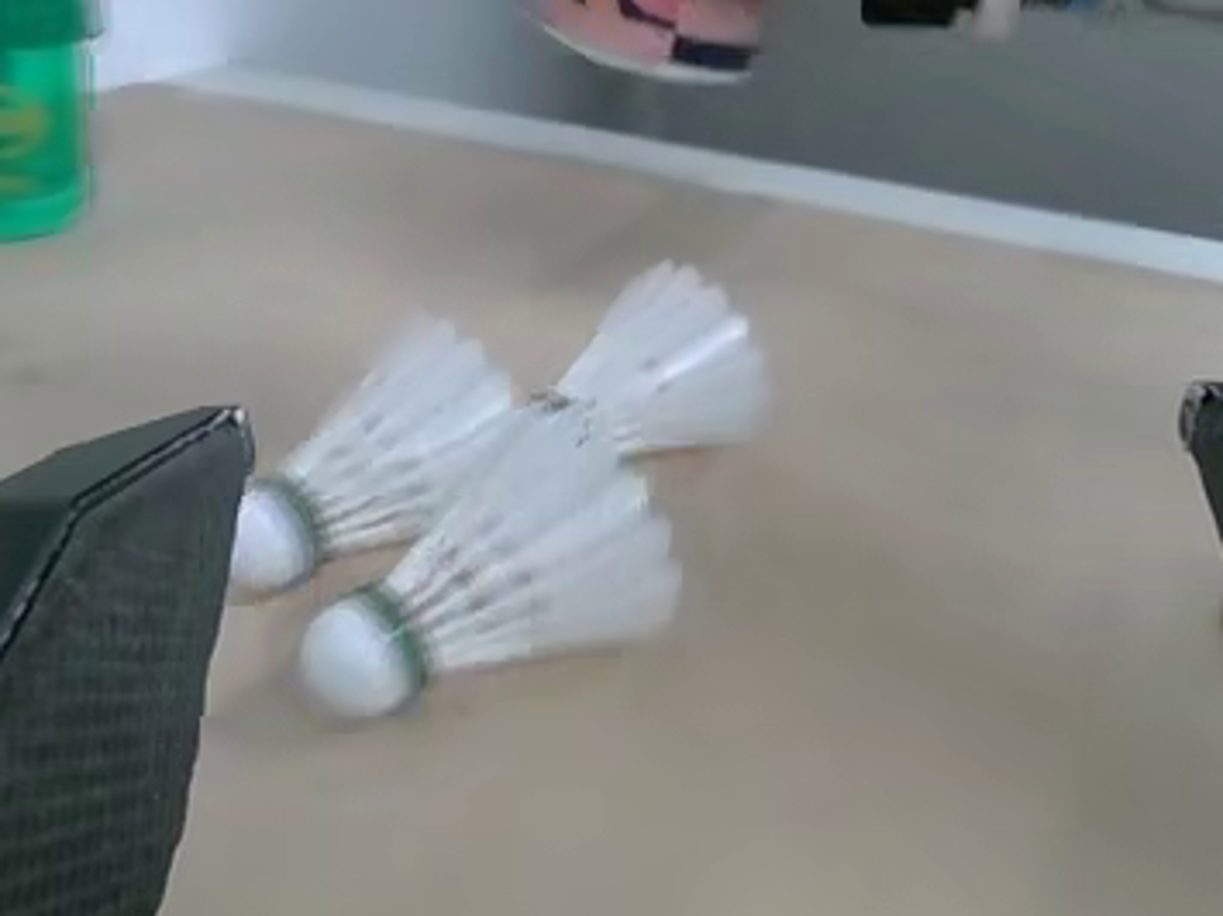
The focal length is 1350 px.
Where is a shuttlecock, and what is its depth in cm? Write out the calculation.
Pixel: (546, 563)
Edge pixels: (401, 707), (637, 480)
Apparent span = sqrt((637 - 401)^2 + (707 - 480)^2) = 327 px
True span ≈ 7.3 cm
Distance from the camera = focal length * true span / apparent span = 1350 * 7.3 / 327 = 30.1 cm
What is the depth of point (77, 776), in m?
0.07
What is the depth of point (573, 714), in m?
0.29
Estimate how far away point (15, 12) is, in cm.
50.2
